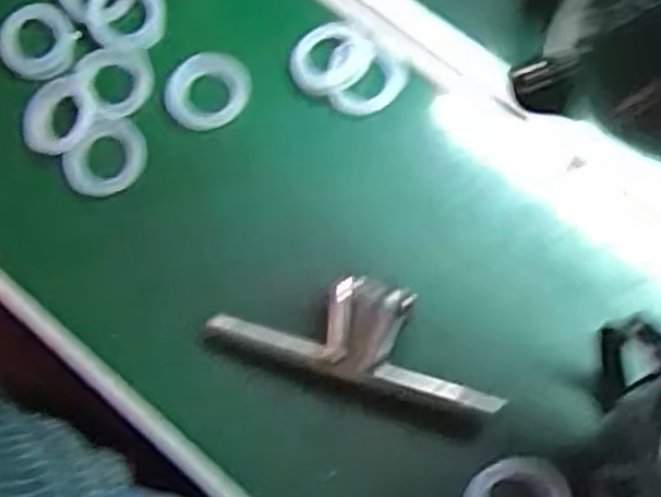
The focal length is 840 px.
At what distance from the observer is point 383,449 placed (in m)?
0.571

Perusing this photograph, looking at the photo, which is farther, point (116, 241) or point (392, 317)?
point (116, 241)

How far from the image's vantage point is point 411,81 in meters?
0.645

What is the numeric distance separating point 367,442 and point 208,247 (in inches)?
7.76

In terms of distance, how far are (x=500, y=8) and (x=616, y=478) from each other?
1.447 feet

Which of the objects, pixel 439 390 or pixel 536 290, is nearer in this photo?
pixel 439 390

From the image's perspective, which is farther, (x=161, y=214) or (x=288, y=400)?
(x=161, y=214)

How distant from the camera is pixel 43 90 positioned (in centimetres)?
63.6

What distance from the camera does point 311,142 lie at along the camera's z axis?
656 mm

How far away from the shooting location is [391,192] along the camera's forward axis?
650 millimetres

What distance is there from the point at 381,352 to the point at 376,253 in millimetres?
110

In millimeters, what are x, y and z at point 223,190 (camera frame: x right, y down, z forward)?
(-85, -46, 662)

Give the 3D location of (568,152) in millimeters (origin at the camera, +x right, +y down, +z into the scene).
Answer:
(176, -71, 628)

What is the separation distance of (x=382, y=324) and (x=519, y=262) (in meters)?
0.135

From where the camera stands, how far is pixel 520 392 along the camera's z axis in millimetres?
601

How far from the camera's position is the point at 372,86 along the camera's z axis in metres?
0.644

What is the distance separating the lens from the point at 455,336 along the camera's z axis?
2.052 ft

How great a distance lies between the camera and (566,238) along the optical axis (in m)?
0.625

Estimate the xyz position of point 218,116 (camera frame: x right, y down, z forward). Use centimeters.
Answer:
(-8.6, -10.2, 64.6)

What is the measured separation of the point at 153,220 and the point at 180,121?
82 mm

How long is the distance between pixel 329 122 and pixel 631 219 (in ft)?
0.768
